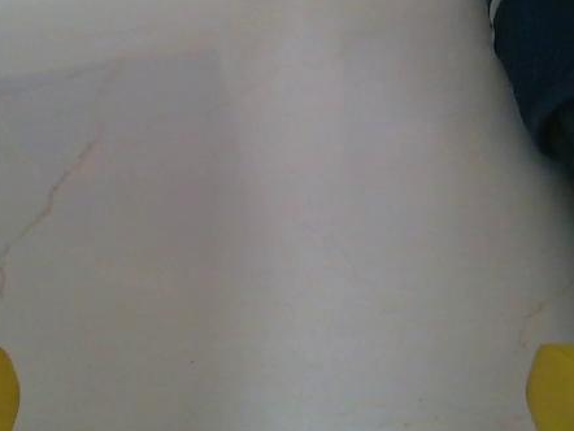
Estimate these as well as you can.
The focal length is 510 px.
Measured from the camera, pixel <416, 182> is 21 centimetres away.
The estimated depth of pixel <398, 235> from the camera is 19 centimetres.
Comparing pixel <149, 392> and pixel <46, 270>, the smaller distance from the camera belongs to pixel <149, 392>.
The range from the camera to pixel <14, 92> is 28 centimetres.
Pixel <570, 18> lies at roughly 19 centimetres from the camera.
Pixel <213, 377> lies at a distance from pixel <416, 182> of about 11 centimetres.
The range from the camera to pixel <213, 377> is 17 centimetres.
